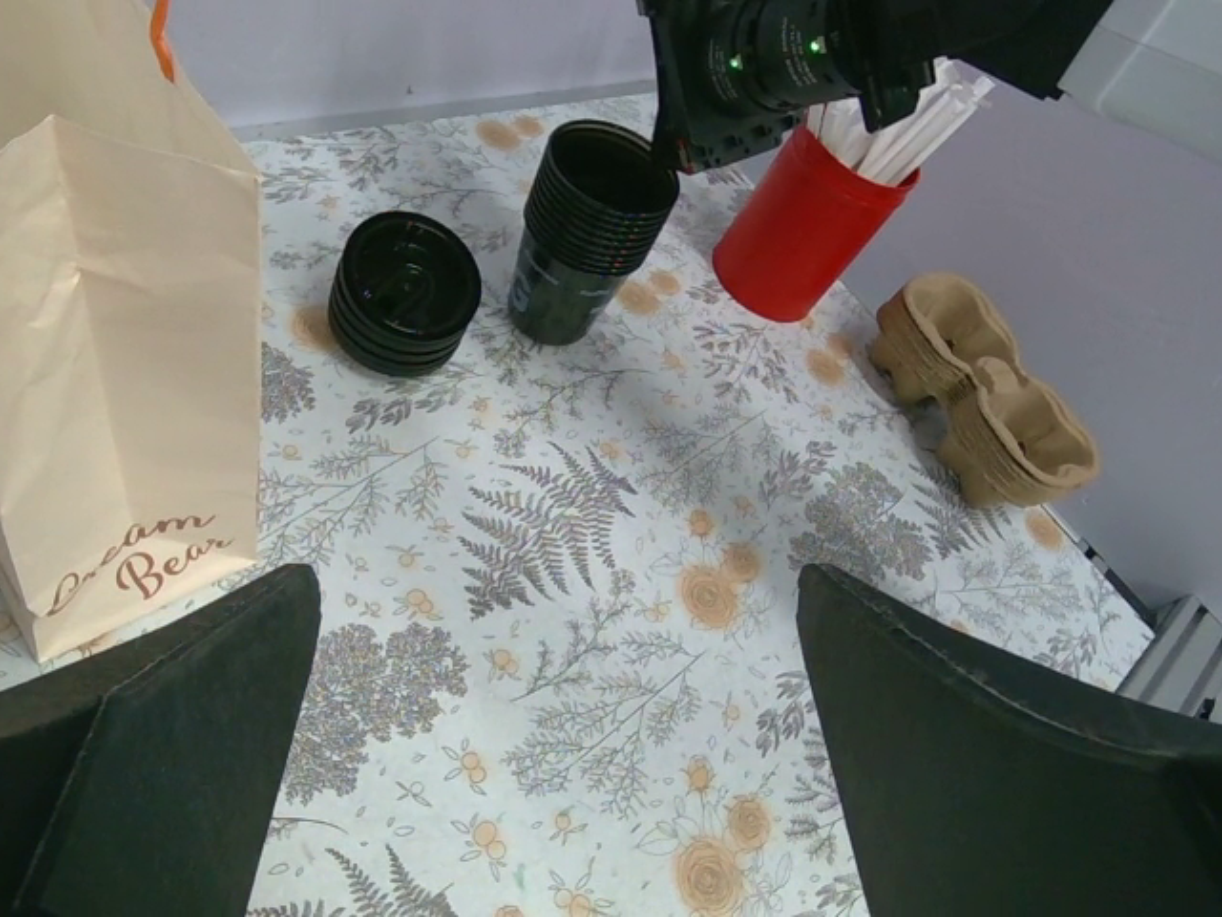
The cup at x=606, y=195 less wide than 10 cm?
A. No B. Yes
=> B.
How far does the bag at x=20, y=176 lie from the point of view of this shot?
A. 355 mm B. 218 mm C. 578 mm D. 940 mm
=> B.
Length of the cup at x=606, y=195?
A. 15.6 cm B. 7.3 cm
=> A.
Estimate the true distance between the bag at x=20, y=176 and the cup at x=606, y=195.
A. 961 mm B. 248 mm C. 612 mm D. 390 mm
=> D.
